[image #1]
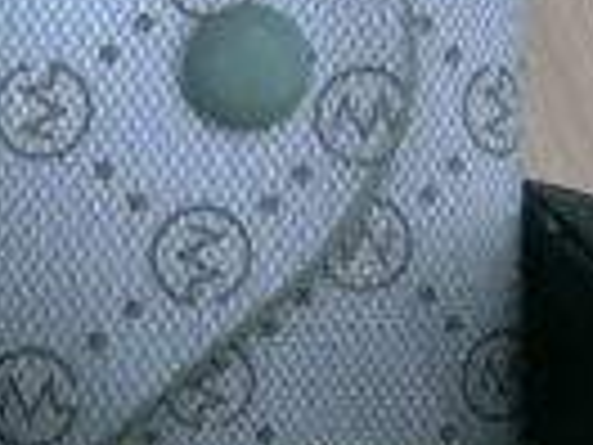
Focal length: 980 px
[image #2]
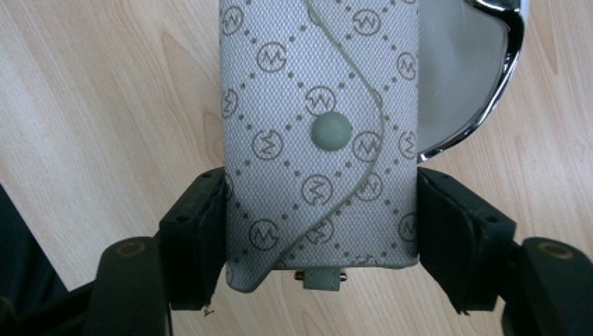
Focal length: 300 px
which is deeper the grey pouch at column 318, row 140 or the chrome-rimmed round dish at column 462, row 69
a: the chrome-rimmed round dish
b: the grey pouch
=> a: the chrome-rimmed round dish
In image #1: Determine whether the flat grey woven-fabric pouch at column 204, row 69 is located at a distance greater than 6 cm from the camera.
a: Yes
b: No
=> a: Yes
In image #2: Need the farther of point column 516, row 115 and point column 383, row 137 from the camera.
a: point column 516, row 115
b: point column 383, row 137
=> a: point column 516, row 115
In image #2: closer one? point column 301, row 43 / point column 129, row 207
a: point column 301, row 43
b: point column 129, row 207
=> a: point column 301, row 43
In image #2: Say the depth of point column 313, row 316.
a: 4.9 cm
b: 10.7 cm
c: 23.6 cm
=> c: 23.6 cm
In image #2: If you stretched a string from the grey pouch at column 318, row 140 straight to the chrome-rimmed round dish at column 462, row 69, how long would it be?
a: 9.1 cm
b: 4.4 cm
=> a: 9.1 cm
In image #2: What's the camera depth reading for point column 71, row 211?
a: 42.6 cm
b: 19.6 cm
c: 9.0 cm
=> b: 19.6 cm
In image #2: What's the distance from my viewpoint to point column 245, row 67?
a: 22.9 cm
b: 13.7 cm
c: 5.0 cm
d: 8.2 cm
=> d: 8.2 cm
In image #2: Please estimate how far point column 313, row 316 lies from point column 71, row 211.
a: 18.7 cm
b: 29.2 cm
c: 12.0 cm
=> a: 18.7 cm
